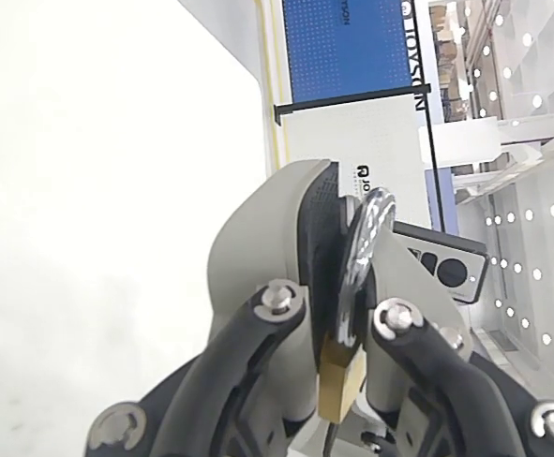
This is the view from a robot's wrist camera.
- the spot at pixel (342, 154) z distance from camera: 333 cm.
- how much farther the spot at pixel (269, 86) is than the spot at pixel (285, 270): 326 cm.
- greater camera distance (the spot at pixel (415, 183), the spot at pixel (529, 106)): The spot at pixel (529, 106).
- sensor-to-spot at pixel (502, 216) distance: 715 cm.
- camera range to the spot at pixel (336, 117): 336 cm.
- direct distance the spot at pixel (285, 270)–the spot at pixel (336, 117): 339 cm.
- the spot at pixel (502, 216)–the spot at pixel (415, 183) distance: 493 cm.
